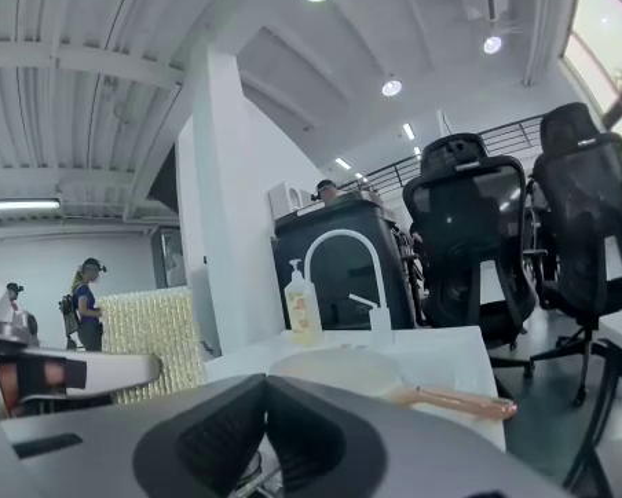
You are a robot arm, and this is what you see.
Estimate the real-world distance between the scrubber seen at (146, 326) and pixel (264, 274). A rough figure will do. 0.8 m.
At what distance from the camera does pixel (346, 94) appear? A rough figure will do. 4.8 m.
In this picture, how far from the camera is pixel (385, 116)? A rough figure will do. 4.8 m.
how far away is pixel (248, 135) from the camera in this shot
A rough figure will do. 1.0 m.
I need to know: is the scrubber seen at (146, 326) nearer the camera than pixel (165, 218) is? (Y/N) Y.
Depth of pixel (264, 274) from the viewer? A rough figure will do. 0.9 m.
